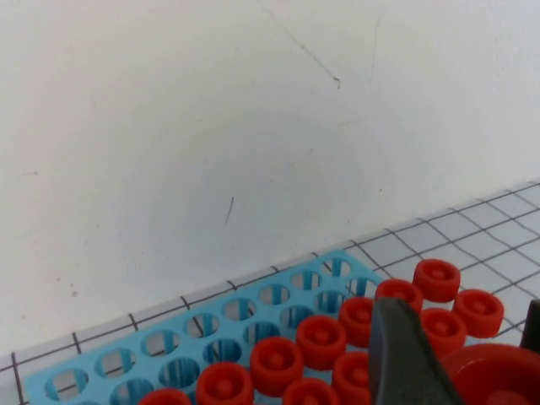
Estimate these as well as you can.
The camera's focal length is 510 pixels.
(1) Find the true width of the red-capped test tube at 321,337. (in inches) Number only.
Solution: 1.1
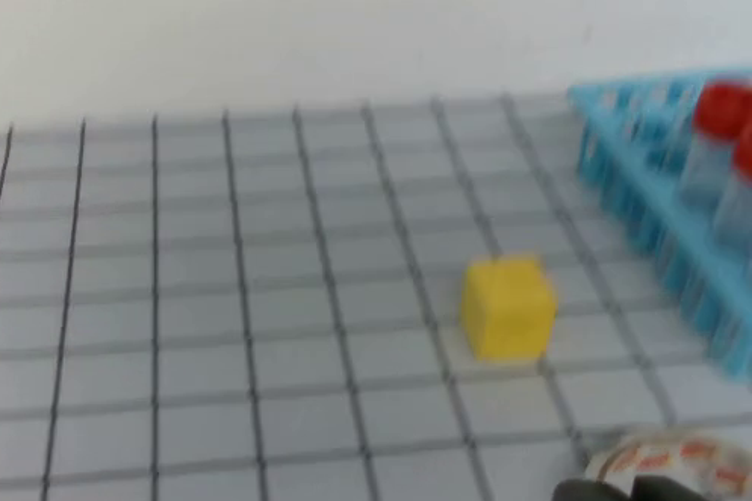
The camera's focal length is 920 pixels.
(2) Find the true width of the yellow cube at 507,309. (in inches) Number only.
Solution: 2.0
